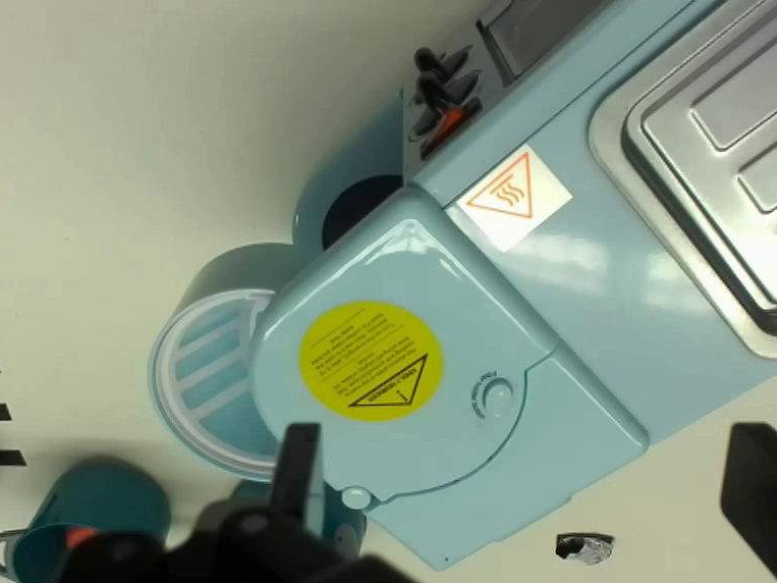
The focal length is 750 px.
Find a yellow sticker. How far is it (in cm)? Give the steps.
Location: (369, 352)
Edge pixels: (299, 361), (442, 361)
Span in pixels = 442 − 299 = 143 px
True span ≈ 6.5 cm
Distance = focal length × true span ÷ span in pixels = 750 × 6.5 ÷ 143 = 34.1 cm
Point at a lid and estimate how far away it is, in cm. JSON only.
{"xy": [202, 349], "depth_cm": 38.2}
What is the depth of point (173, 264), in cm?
54.6
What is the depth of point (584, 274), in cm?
31.6
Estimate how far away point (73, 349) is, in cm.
59.1
